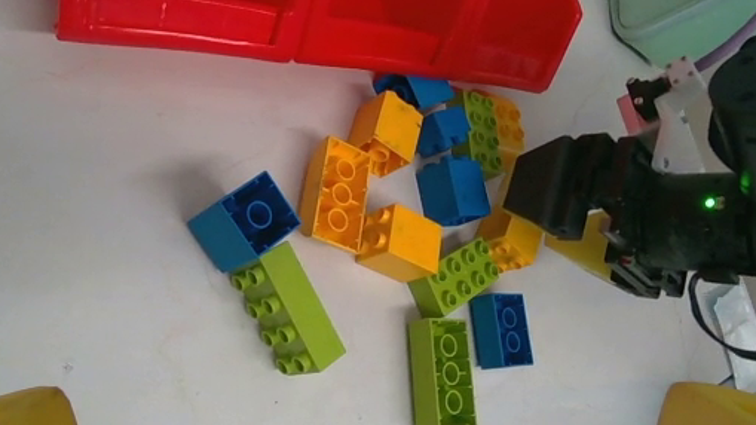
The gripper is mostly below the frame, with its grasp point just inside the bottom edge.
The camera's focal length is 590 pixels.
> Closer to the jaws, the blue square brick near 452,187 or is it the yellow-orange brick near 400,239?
the yellow-orange brick
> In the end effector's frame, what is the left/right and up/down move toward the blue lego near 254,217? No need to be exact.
51 millimeters to the left; 57 millimeters down
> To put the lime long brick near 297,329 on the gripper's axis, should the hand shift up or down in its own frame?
down
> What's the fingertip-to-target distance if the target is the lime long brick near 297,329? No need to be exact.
188 millimeters
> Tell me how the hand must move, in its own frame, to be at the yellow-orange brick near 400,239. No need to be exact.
22 millimeters to the right; 93 millimeters down; 220 millimeters forward
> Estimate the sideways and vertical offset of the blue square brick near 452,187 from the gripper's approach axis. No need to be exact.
58 millimeters to the right; 83 millimeters down
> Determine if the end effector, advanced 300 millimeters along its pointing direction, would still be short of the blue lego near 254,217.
no
